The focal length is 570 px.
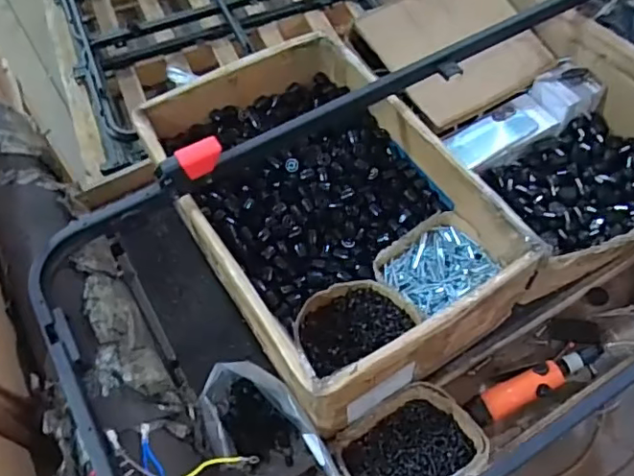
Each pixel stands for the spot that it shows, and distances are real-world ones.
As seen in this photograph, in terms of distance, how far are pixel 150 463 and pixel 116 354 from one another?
5.21 inches

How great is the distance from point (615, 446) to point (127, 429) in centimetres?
120.6

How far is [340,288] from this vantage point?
0.804m

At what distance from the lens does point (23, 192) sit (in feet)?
2.511

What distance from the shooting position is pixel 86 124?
1867 millimetres

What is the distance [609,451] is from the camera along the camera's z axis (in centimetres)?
133.7

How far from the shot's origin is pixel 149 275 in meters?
0.919

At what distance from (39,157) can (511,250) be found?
0.680 m

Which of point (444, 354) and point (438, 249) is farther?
point (438, 249)

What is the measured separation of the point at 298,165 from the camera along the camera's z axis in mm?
912

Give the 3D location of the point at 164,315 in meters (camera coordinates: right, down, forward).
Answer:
(-0.233, 0.118, 0.884)

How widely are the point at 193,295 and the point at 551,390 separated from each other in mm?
541

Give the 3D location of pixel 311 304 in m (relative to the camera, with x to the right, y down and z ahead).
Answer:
(-0.008, 0.092, 0.793)

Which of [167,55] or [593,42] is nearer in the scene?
[593,42]

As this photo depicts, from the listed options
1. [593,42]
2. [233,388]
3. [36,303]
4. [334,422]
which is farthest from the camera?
[593,42]

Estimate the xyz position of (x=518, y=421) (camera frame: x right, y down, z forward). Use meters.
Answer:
(0.285, 0.259, 0.806)

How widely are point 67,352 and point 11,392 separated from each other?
0.076 m

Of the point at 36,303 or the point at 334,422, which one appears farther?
the point at 334,422

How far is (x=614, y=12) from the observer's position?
3.210 ft

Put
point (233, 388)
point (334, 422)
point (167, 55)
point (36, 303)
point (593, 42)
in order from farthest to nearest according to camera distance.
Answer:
point (167, 55), point (593, 42), point (233, 388), point (334, 422), point (36, 303)

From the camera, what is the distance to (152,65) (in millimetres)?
2036

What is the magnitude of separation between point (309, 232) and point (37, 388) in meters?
0.420

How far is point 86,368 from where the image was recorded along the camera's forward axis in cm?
63.3
